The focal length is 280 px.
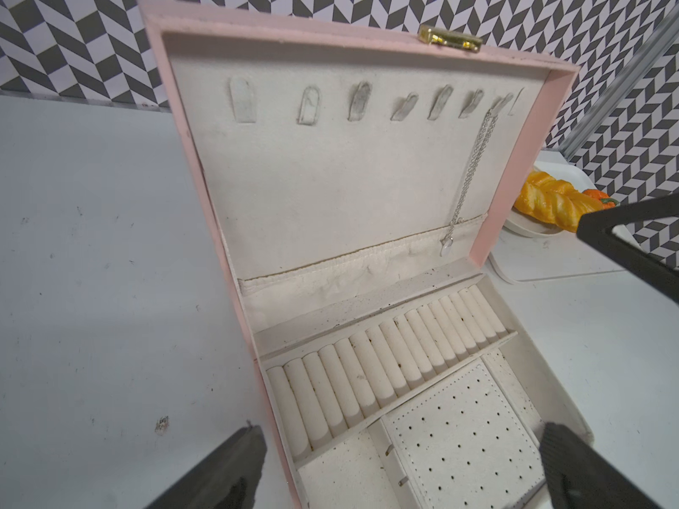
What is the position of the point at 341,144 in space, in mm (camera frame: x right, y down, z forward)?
(3, -59, 169)

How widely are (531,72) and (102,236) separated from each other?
1.322ft

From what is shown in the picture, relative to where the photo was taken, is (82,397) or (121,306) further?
(121,306)

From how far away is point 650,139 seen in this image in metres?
0.518

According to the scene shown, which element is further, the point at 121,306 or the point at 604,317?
the point at 604,317

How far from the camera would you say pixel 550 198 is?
0.428 metres

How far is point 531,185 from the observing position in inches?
17.58

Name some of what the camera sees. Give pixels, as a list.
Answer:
- thin silvery jewelry chain (475, 163)

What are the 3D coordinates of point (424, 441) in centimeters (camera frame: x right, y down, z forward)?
(6.6, 13.8, 20.8)

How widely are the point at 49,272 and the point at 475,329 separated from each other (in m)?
0.398

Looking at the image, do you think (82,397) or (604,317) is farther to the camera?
(604,317)

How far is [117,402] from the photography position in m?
0.247

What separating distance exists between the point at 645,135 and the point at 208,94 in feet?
2.701

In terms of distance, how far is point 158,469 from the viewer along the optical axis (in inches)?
8.92

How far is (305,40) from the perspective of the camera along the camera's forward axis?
0.119 m

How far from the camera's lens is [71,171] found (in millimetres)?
367

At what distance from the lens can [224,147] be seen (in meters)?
0.148

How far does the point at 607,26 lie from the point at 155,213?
0.746m
